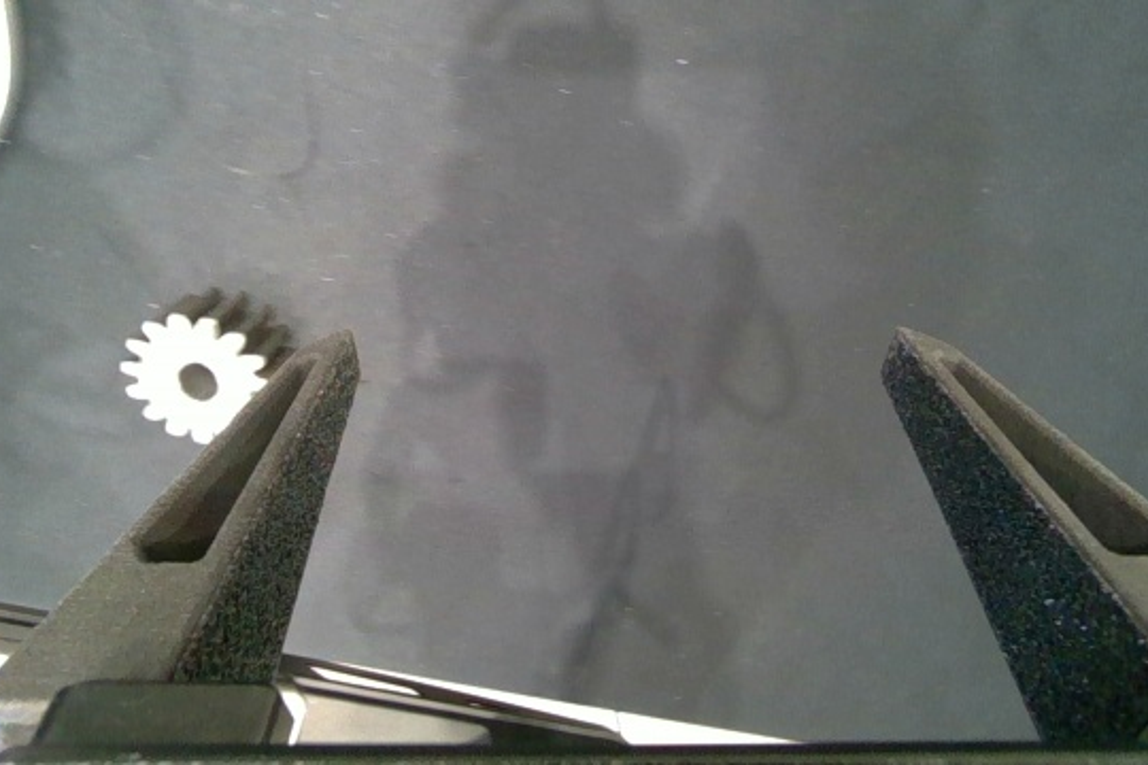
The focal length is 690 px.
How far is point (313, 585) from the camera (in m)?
0.320
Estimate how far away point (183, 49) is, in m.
0.222
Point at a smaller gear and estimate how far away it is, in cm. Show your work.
Location: (211, 349)
Edge pixels: (146, 418), (248, 304)
Size in pixels = sqrt((248 - 146)^2 + (418 - 304)^2) = 153 px
Real size ≈ 5.4 cm
Distance = focal length * real size / size in pixels = 690 * 5.4 / 153 = 24.4 cm
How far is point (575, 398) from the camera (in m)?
0.279
